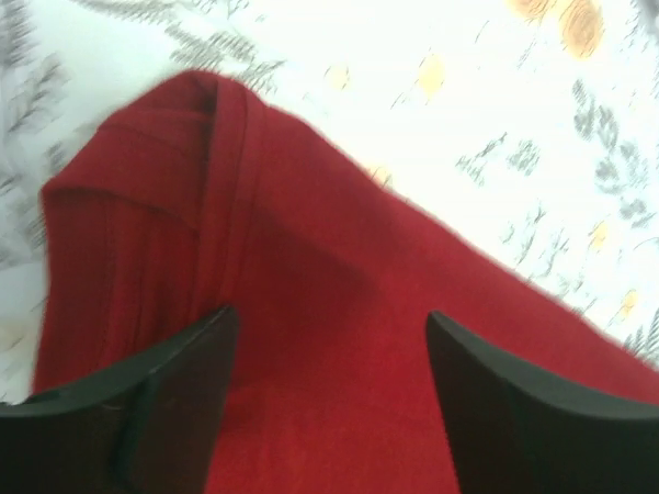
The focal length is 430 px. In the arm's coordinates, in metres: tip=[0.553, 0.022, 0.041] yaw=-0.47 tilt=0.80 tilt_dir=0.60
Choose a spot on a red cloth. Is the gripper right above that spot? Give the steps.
Red cloth: at (204, 200)
Where the gripper would land: (310, 308)
Error right in the picture ~ -0.037 m
Error up in the picture ~ 0.040 m
Picture right, in the arm's axes = (cos(yaw), sin(yaw)) = (cos(-0.47), sin(-0.47)) = (0.892, -0.453)
Picture up, in the arm's axes = (-sin(yaw), cos(yaw)) = (0.453, 0.892)
Move = error right * picture right + error up * picture up = -0.037 * (0.892, -0.453) + 0.040 * (0.453, 0.892) = (-0.015, 0.052) m
New position = tip + move = (0.553, 0.022) + (-0.015, 0.052) = (0.538, 0.074) m
Distance to move = sqrt((-0.015)**2 + 0.052**2) = 0.054 m
Lined up (within 0.02 m)? 0.054 >= 0.02, so no
